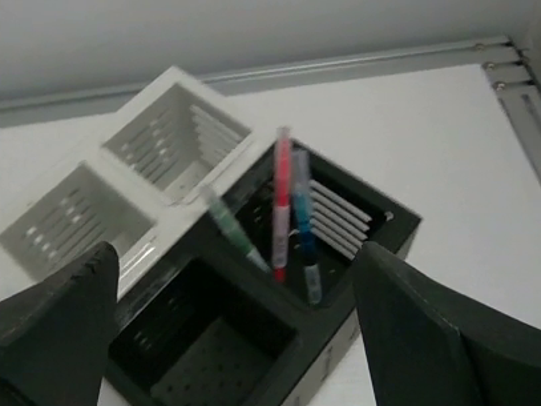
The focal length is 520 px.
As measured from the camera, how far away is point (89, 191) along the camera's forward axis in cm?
36.7

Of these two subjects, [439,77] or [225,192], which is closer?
[225,192]

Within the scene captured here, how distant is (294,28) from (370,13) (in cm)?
8.3

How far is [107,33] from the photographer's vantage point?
53.2cm

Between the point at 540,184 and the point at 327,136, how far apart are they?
0.195 meters

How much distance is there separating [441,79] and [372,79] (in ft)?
0.231

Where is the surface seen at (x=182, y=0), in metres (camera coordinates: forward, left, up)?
(0.513, 0.089, 0.204)

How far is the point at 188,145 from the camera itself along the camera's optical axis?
0.438m

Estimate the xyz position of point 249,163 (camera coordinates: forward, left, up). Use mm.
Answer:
(343, 14, 26)

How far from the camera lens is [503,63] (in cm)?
57.0

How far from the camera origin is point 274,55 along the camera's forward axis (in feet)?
1.923

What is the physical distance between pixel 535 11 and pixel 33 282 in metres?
0.576

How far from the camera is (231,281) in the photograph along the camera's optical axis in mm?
302

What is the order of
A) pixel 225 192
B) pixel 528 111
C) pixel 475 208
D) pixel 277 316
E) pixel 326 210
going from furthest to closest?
pixel 528 111, pixel 475 208, pixel 326 210, pixel 225 192, pixel 277 316

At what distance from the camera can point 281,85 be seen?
55.9 cm

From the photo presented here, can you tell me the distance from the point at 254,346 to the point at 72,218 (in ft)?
0.530

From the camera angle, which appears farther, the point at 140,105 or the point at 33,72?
the point at 33,72

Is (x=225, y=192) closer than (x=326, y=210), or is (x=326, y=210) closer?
(x=225, y=192)

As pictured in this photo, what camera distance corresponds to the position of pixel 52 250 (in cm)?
37.7

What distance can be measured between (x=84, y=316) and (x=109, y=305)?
0.071ft

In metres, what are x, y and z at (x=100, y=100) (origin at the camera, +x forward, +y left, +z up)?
(0.561, 0.188, 0.113)

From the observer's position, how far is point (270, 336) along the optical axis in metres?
0.332

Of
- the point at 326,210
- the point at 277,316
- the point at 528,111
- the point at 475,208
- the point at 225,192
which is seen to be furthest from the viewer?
the point at 528,111
